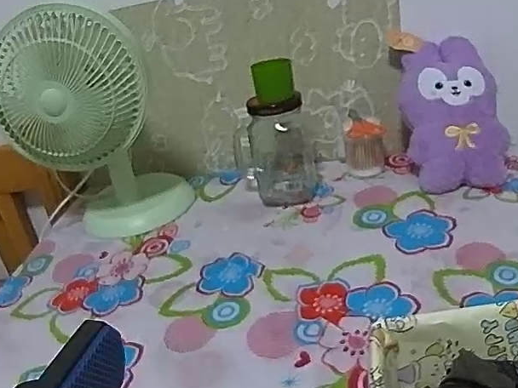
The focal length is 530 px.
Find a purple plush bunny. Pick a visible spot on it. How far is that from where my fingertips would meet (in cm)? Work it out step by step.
Where the fingertips would meet: at (335, 324), depth ≈ 12.9 cm
Purple plush bunny: at (446, 98), depth ≈ 66.3 cm
Forward = object depth - fingertip depth = 66.3 - 12.9 = 53.4 cm
Right of the fingertips ≈ 14.8 cm
Down from the fingertips ≈ -14.2 cm
Distance = √(forward² + right² + down²) = √(53.4² + 14.8² + (-14.2)²) = 57.2 cm
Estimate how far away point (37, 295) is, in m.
0.549
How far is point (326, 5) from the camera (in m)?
0.719
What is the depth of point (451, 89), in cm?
66.8
